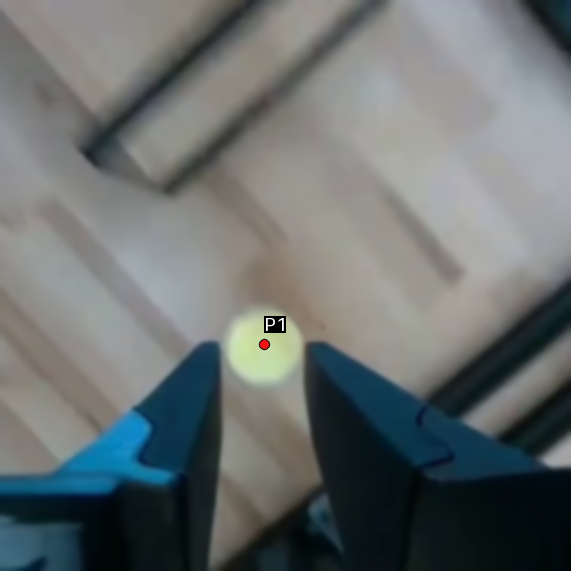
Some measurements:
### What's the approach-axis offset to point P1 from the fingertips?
Approximately 0.196 m.

